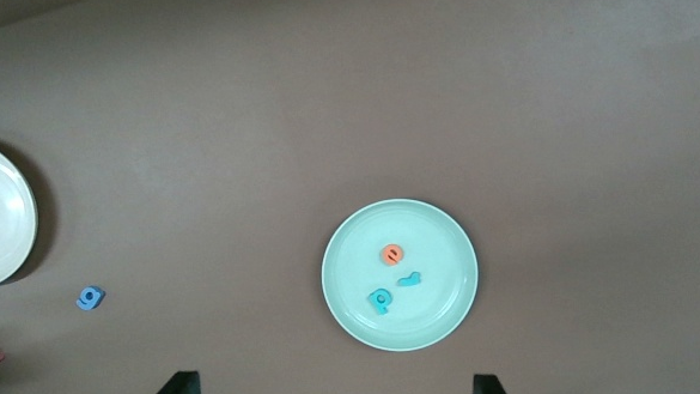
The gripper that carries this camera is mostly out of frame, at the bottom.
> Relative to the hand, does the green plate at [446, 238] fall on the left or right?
Right
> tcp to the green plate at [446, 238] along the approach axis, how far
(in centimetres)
~43.3 cm
